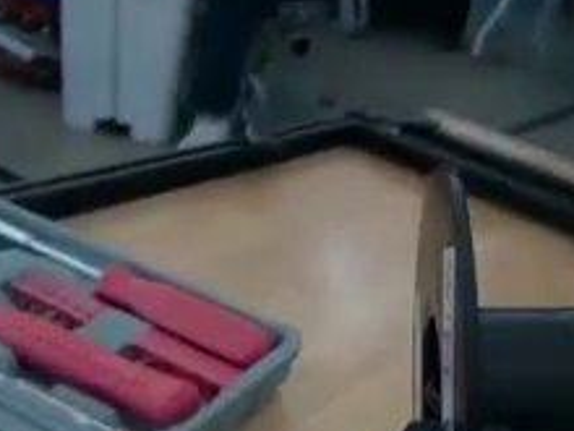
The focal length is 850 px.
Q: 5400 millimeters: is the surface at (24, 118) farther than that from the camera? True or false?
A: false
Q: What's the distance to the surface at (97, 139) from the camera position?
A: around 294.5 centimeters
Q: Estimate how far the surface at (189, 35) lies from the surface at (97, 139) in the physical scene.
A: around 47.6 centimeters
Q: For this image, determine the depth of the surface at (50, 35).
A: around 337.6 centimeters
